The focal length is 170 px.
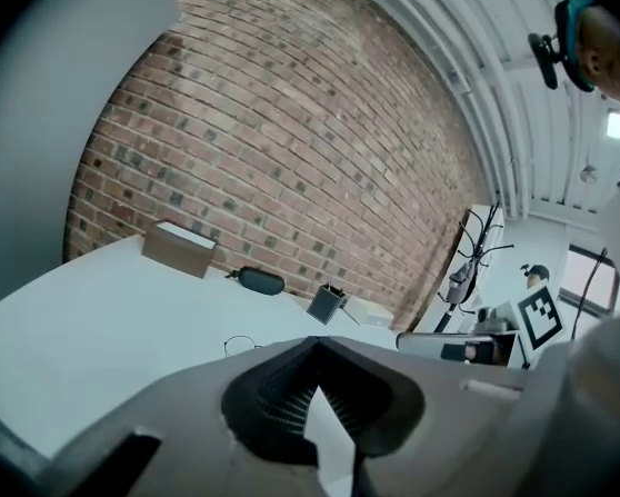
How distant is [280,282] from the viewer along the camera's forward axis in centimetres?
57.7

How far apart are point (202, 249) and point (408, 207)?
38.70 inches

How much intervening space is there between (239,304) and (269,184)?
407 millimetres

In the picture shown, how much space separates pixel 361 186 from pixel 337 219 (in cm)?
19.2

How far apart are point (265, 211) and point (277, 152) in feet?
0.701

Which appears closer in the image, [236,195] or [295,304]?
[236,195]

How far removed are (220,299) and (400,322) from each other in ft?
4.248

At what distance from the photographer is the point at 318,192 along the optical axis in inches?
25.24

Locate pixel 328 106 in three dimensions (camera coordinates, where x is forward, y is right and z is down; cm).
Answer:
(55.3, 6.8, -56.7)

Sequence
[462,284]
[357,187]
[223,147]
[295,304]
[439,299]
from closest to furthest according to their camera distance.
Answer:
[223,147], [295,304], [357,187], [462,284], [439,299]

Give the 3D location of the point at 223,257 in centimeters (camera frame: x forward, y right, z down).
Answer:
(57.1, -31.1, 3.1)

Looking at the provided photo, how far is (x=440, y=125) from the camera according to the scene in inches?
31.64

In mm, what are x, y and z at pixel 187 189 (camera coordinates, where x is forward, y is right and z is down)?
(470, -402, -195)

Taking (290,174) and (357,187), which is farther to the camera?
(357,187)

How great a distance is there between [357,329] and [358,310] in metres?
0.112

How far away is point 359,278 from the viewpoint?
844 mm

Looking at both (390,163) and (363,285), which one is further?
(363,285)

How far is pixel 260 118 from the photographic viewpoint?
489 millimetres

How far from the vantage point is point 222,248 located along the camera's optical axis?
562 mm

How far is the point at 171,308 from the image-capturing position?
0.281m

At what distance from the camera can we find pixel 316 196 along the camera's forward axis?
0.642 meters

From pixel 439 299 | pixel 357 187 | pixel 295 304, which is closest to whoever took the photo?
pixel 295 304

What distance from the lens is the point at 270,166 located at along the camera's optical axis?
55.0 centimetres
